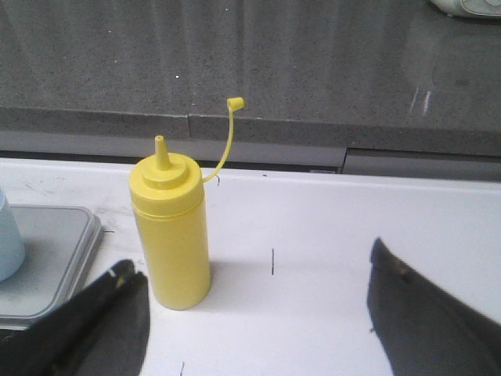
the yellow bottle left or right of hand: left
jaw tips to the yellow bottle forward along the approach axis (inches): 7.2
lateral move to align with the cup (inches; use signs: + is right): -9.1
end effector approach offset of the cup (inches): 8.9
